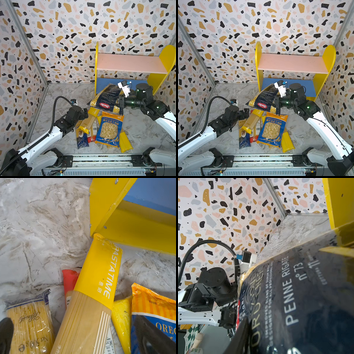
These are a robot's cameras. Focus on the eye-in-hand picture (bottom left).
**Looking at the image, does the Pastatime spaghetti pack @ (98, 272) sit to the right of the end effector?**
Yes

**How far in front of the end effector tip, along its axis, is the slim red pack @ (69, 278), in metres? Just the number.**
0.152

**Determine the left-right offset of the slim red pack @ (69, 278) from the fingertips. Give it in metres.**
left 0.008

